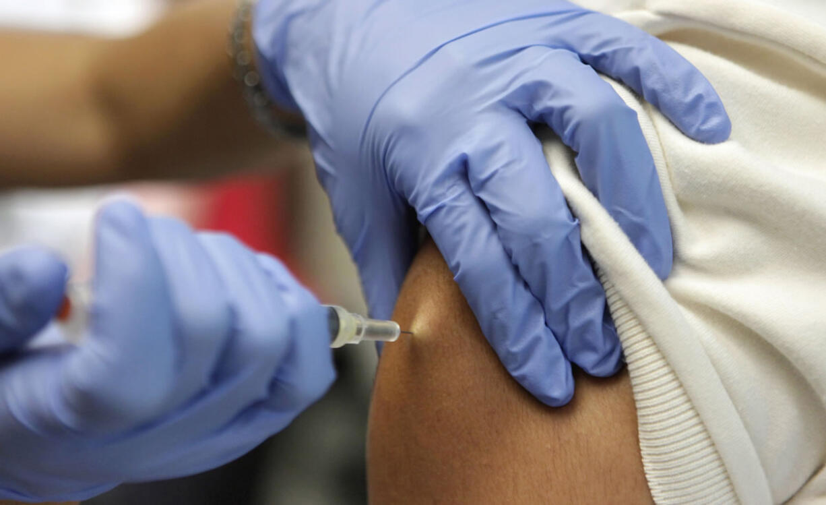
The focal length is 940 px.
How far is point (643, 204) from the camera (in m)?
0.287
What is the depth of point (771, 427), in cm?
28.7
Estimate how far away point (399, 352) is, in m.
0.305
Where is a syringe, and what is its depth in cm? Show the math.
Location: (335, 321)
Edges: (60, 311), (409, 333)
Apparent size = √((409 - 60)² + (333 - 311)²) = 350 px
Physical size ≈ 10.0 cm
Depth = focal length · physical size / apparent size = 940 · 10.0 / 350 = 26.9 cm
